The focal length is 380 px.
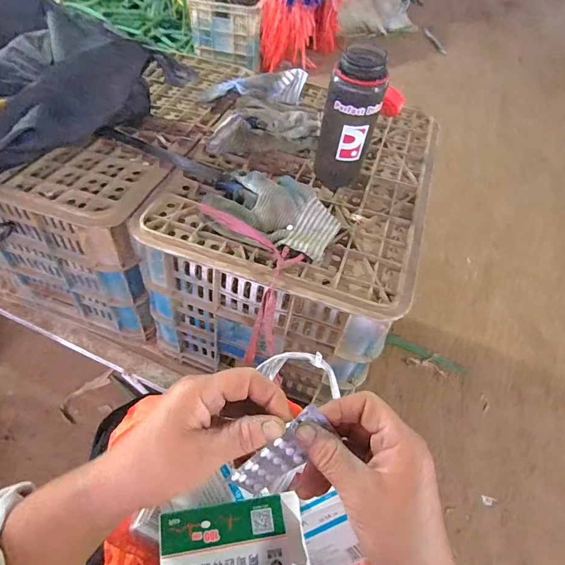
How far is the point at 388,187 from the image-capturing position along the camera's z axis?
581mm

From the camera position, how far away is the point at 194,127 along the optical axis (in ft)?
2.020

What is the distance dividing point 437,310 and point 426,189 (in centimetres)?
60.8

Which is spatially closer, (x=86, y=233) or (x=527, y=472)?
(x=86, y=233)

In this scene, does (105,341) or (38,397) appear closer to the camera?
(105,341)

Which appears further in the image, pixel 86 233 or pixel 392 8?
pixel 392 8

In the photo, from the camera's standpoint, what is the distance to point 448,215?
4.654ft

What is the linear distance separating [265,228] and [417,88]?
2084mm

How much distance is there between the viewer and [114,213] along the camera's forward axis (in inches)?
18.75

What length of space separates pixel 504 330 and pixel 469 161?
0.938 meters

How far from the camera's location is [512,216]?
4.772 ft

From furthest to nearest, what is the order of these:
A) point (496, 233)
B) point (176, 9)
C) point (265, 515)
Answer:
point (176, 9) → point (496, 233) → point (265, 515)

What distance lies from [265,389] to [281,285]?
0.176 metres

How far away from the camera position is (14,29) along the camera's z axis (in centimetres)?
51.3

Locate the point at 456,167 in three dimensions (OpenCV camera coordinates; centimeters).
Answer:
(70.5, -46.3, 165.0)

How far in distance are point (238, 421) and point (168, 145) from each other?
1.525ft

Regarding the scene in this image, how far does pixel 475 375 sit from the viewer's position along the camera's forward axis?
0.993 m

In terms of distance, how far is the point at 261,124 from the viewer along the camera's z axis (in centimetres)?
59.6

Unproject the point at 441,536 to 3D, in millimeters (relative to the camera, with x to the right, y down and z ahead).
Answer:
(98, 158, 235)

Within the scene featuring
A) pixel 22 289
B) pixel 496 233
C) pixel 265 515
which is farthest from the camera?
pixel 496 233

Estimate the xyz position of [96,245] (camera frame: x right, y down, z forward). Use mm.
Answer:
(-249, -49, 500)

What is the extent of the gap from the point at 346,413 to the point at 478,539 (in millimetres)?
722

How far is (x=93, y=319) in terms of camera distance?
65.2 centimetres
